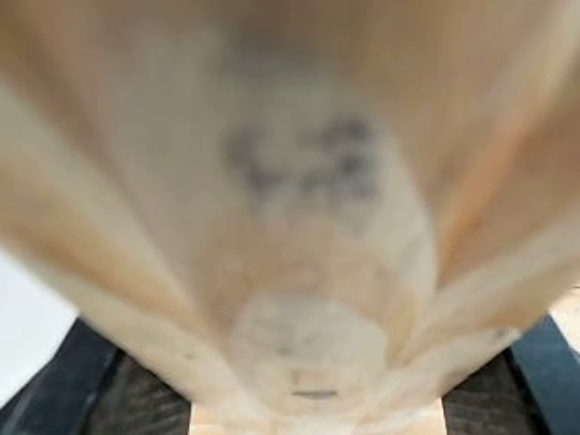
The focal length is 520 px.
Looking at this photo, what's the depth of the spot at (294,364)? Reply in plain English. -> Roughly 6.2 cm from the viewpoint.
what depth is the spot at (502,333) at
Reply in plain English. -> Depth: 6.3 cm.
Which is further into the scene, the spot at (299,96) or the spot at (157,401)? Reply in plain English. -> The spot at (157,401) is more distant.
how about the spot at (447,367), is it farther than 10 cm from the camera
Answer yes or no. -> No
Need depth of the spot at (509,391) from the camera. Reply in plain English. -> It's 6.1 cm away.
